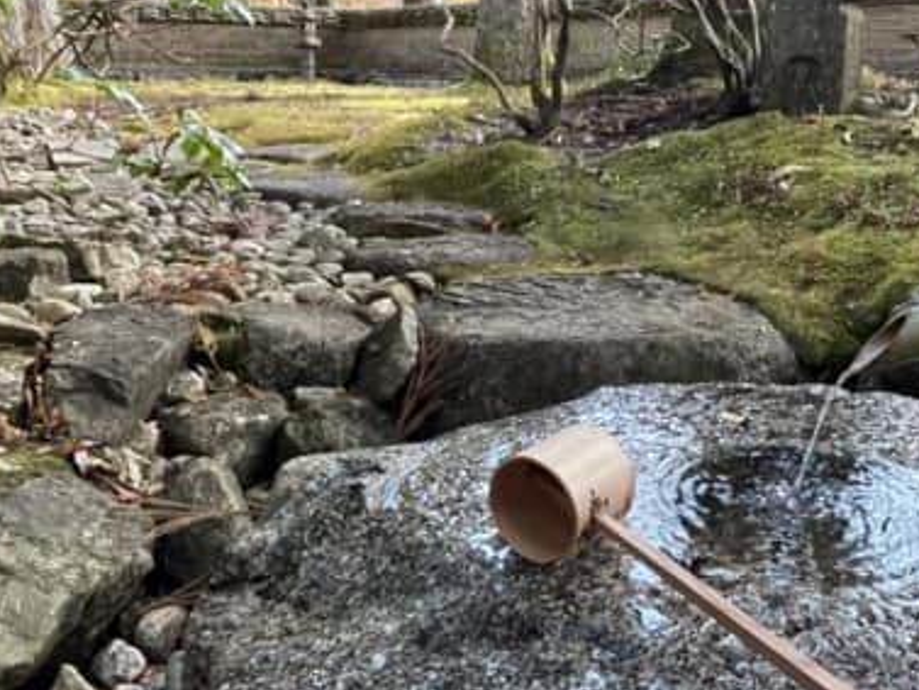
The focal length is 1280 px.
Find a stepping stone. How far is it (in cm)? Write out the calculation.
Pixel: (588, 340)
Opposite edges: (427, 349), (778, 335)
Size in the image = √((778 − 427)² + (349 − 335)²) = 351 px
Actual size ≈ 51.2 cm
Distance = focal length × actual size ÷ size in the image = 1280 × 51.2 ÷ 351 = 186.7 cm
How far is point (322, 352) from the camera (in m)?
1.921
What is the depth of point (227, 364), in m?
1.926
